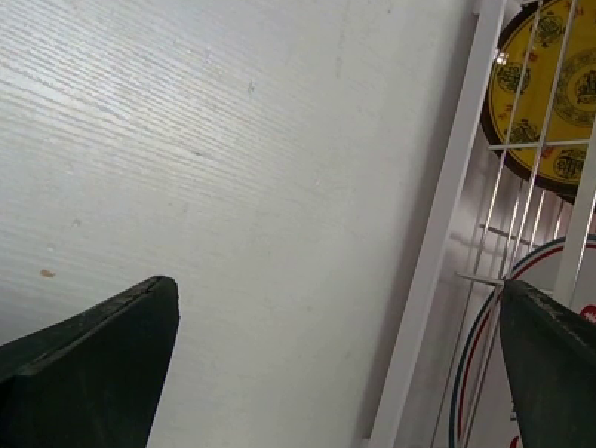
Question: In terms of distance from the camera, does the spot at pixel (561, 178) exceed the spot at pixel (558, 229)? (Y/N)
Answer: N

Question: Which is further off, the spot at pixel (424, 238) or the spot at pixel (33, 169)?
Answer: The spot at pixel (424, 238) is the farther one.

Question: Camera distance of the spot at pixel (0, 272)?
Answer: Somewhere near 11.8 inches.

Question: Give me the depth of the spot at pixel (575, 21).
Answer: It's about 14.7 inches away.

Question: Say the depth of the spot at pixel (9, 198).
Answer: That's 11.7 inches.

